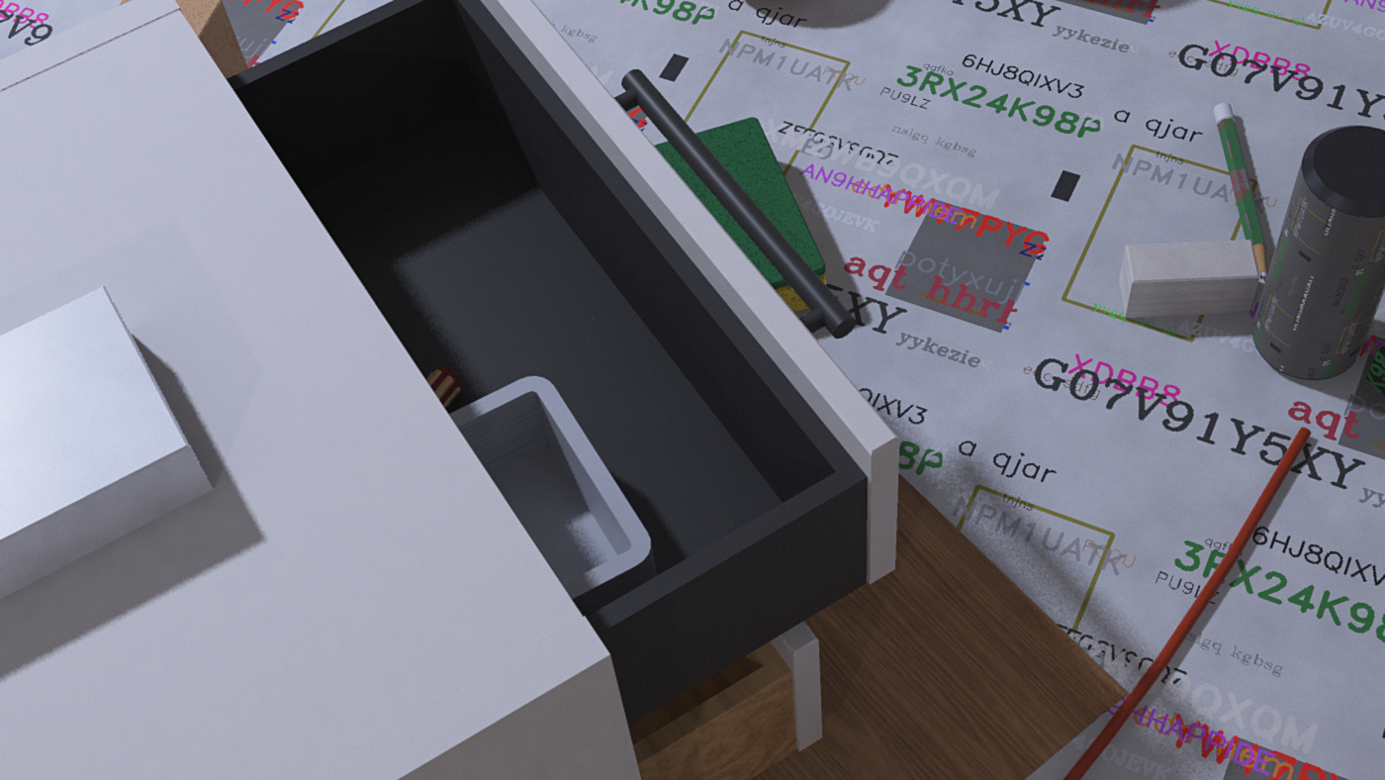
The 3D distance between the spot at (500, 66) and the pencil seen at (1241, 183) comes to 0.41 m.
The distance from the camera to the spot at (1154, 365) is 0.92 m.
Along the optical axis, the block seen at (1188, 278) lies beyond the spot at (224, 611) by 0.31 m.
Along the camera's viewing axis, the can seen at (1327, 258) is 0.83 m out.
